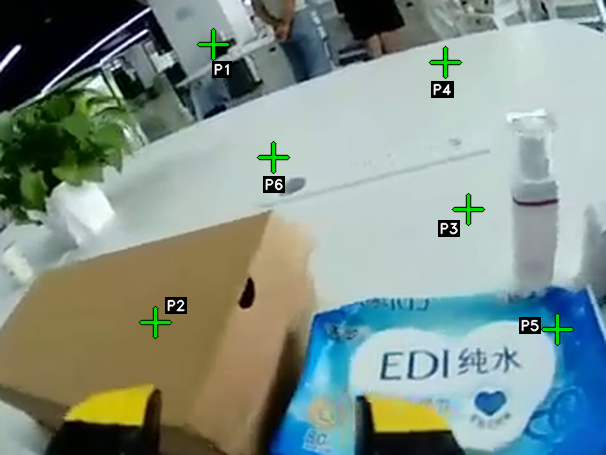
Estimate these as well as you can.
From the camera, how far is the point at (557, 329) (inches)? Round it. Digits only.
6

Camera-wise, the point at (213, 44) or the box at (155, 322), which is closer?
box at (155, 322)

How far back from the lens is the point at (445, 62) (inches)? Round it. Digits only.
26

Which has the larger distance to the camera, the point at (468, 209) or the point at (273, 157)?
point at (273, 157)

